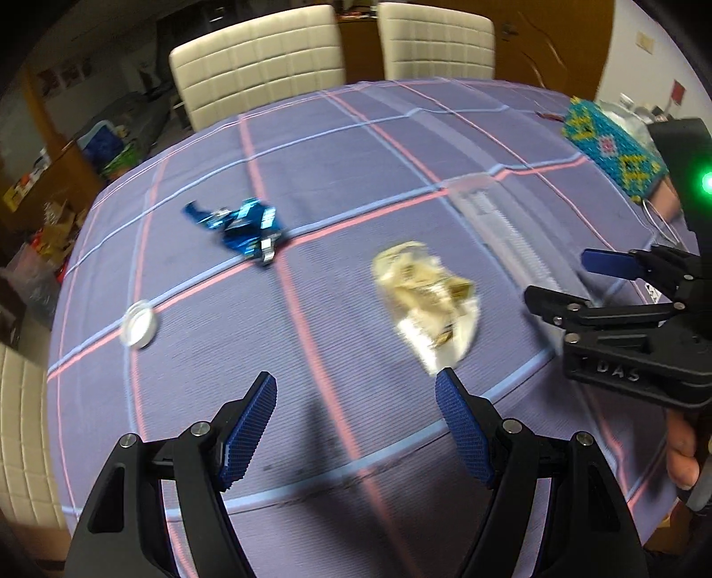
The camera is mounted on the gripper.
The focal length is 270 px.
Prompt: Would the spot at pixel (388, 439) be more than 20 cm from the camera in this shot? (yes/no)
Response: No

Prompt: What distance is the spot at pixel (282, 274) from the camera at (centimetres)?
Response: 19.6 cm

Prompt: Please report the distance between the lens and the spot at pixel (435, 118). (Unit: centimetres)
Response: 29.8 cm

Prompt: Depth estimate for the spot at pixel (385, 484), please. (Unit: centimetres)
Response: 12.5 cm

